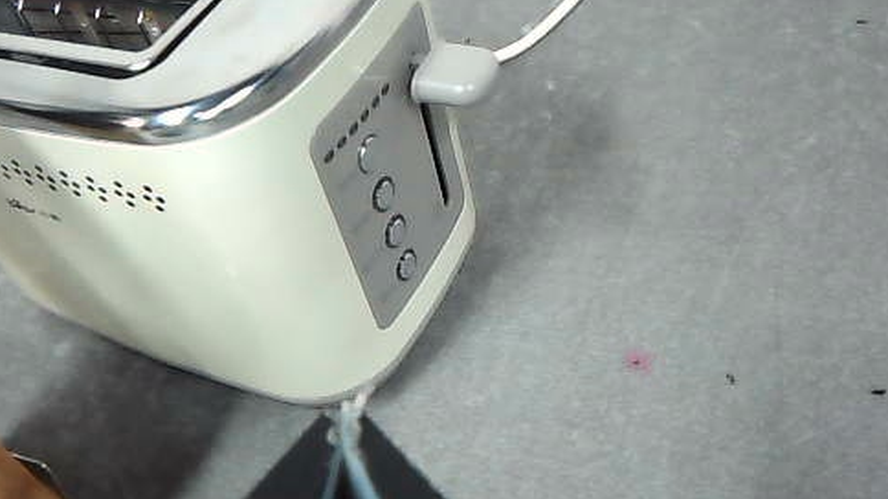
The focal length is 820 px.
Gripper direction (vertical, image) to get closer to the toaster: up.
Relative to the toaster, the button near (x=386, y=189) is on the right in the image.
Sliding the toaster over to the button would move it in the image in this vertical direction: down.
